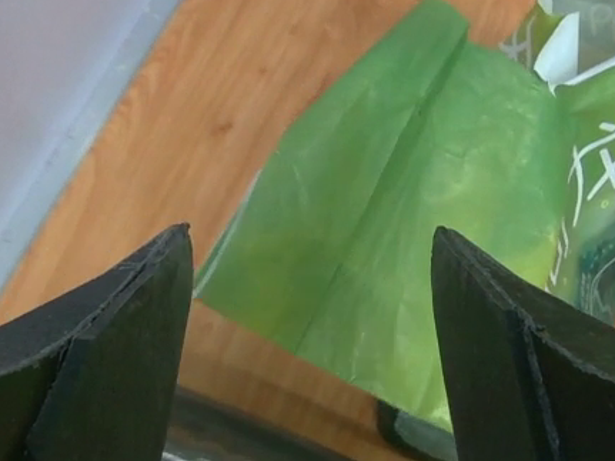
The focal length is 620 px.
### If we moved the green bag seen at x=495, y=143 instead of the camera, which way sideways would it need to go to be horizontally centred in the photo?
left

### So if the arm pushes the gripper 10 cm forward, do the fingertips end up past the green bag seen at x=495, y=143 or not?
yes

